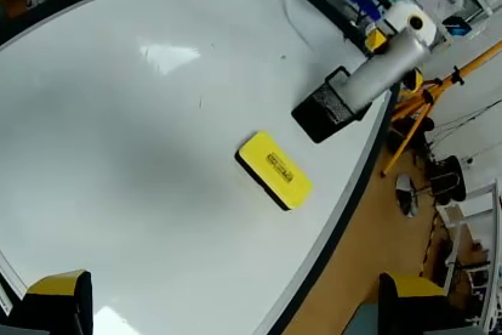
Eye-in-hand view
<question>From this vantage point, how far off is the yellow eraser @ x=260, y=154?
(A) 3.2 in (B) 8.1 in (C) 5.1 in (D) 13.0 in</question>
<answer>D</answer>
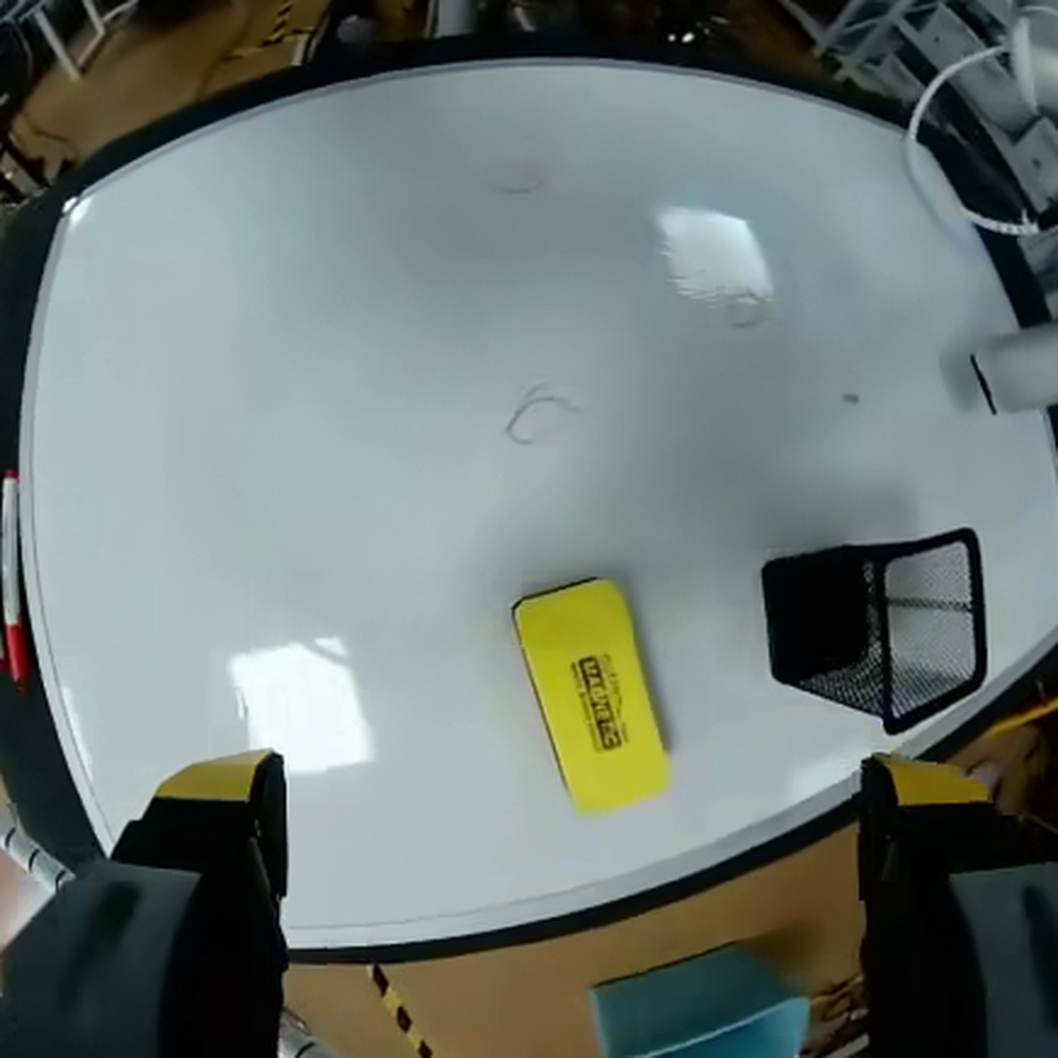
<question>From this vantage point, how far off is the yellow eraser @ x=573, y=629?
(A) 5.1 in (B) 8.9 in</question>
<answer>B</answer>
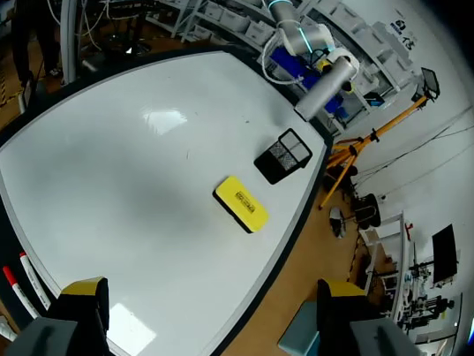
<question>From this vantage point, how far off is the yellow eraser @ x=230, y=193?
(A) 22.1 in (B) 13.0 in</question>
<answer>B</answer>
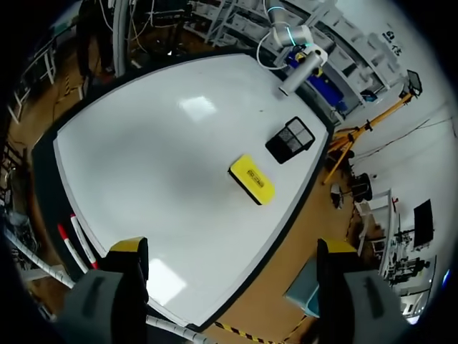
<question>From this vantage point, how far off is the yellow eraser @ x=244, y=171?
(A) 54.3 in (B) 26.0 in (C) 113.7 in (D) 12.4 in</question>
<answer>D</answer>
